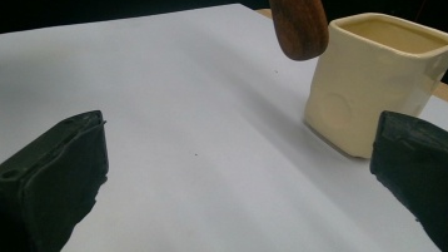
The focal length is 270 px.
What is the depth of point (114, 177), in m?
0.23
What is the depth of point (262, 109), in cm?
31.2
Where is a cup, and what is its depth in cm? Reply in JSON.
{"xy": [386, 59], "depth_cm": 19.5}
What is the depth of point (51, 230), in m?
0.06
